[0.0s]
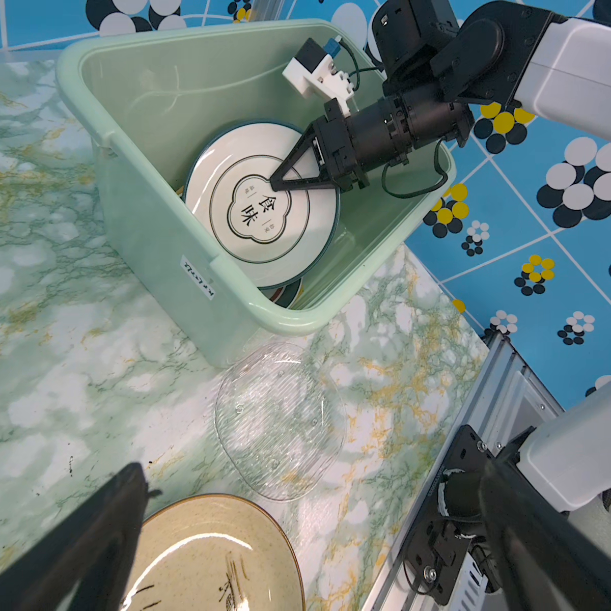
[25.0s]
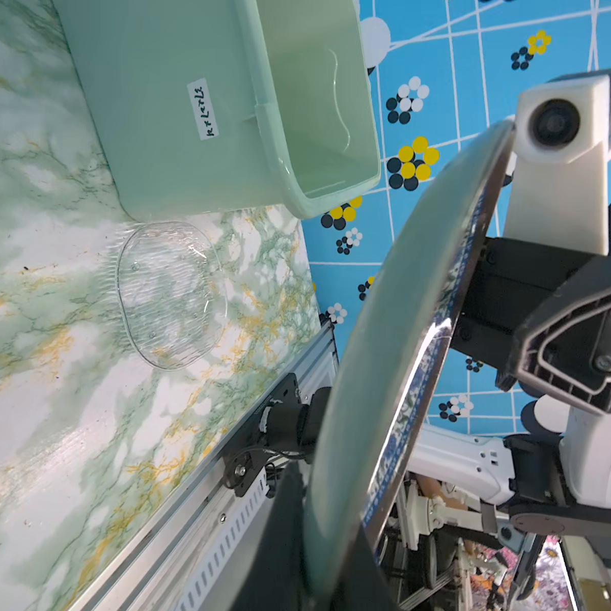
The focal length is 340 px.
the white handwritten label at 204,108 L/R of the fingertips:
left
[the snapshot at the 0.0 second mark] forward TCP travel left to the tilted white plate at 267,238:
31 cm
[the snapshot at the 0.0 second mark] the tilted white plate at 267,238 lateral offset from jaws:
5 cm to the left
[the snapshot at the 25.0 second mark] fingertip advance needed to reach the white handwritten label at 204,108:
22 cm
